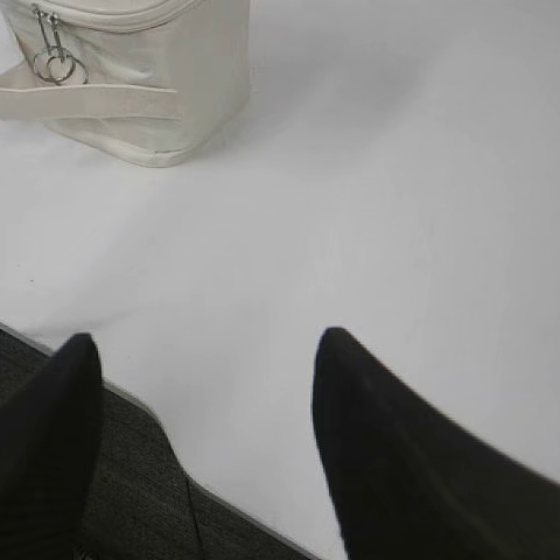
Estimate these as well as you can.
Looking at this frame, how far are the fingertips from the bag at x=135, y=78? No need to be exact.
I estimate 0.30 m.
